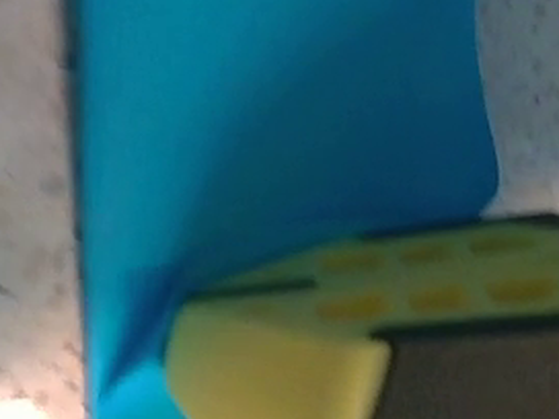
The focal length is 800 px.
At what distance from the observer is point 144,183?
0.386ft

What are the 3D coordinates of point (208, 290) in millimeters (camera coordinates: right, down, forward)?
(-12, 13, 128)

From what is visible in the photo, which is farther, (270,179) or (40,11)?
(270,179)

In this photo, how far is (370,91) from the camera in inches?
5.86

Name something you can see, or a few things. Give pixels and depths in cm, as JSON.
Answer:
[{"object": "paper", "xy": [278, 37], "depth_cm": 13.0}]

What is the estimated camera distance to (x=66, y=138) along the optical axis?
0.108 m

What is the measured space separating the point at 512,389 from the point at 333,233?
0.190 ft

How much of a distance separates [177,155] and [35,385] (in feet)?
0.131

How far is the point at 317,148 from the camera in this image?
143 millimetres

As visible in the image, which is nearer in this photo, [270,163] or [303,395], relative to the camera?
[303,395]

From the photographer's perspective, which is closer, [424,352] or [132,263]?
[424,352]

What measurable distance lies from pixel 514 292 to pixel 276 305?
33 millimetres

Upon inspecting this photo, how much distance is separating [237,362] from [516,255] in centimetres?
4.6

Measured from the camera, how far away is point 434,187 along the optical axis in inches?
6.72

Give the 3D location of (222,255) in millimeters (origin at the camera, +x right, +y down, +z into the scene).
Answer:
(-9, 8, 132)

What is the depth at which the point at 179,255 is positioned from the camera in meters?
0.125

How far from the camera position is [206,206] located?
0.417ft

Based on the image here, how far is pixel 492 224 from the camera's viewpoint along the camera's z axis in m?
0.142
